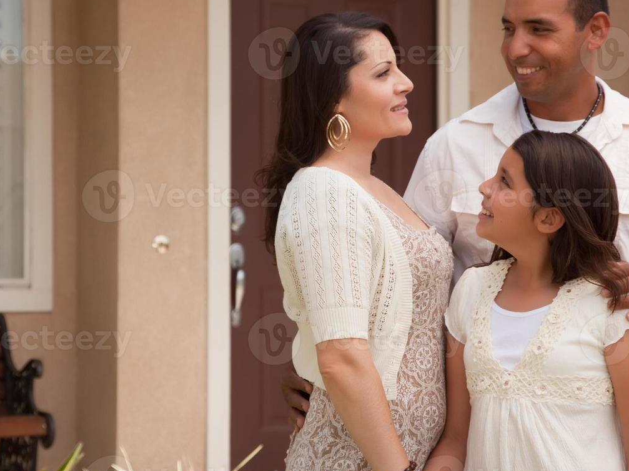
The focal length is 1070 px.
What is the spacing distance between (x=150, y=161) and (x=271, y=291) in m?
0.93

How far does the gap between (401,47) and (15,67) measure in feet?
6.73

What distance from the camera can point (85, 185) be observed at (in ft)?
18.1

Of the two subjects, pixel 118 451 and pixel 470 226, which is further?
pixel 118 451

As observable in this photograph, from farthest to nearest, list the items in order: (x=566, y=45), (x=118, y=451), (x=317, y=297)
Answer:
1. (x=118, y=451)
2. (x=566, y=45)
3. (x=317, y=297)

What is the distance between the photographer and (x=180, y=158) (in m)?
5.22

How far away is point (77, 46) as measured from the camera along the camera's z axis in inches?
223

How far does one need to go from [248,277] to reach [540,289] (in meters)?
3.29

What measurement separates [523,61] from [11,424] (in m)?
3.30

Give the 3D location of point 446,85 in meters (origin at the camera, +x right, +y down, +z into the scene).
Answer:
(0.71, -0.80, 5.69)

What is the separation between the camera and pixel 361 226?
2.12 metres

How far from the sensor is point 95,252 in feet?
17.7

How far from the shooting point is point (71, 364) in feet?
18.7

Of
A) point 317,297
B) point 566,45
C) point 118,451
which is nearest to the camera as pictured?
point 317,297

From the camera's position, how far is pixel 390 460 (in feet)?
6.79

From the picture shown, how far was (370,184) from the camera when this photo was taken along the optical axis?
7.59ft

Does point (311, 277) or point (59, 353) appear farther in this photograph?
point (59, 353)

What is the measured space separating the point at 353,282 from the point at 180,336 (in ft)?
10.6

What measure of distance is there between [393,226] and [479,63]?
369cm

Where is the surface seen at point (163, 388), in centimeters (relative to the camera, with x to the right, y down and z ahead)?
(-73, 74, 517)

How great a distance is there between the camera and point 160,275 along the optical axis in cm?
517

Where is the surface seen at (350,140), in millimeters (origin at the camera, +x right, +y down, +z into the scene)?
(77, -206, 2305)

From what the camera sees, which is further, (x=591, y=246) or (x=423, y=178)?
(x=423, y=178)
